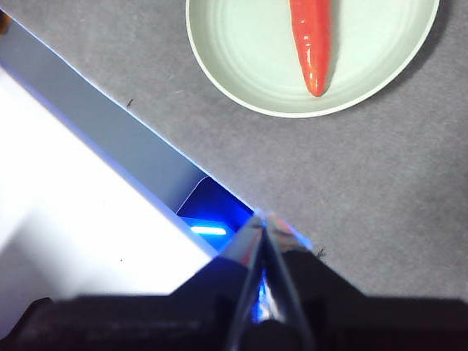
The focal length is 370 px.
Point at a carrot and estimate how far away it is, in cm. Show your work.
Position in the image: (312, 19)
Endpoints: (291, 24), (331, 24)
Size in the image = 331 − 291 = 40 px
True size ≈ 3.1 cm
Depth = focal length × true size ÷ size in the image = 370 × 3.1 ÷ 40 = 28.7 cm
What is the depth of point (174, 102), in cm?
33.6
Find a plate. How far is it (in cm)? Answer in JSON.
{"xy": [242, 26], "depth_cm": 32.6}
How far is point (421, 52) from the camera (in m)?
0.286
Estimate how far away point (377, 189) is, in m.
0.281
